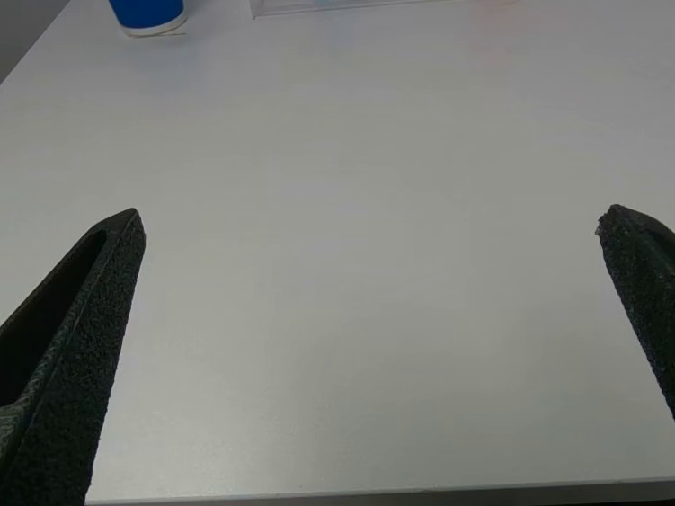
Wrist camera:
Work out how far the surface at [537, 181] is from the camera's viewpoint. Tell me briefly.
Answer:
The surface at [537, 181] sits about 324 millimeters away.
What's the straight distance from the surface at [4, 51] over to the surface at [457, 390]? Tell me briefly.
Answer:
approx 835 millimeters
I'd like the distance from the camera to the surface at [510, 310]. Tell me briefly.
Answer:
That's 263 millimeters.
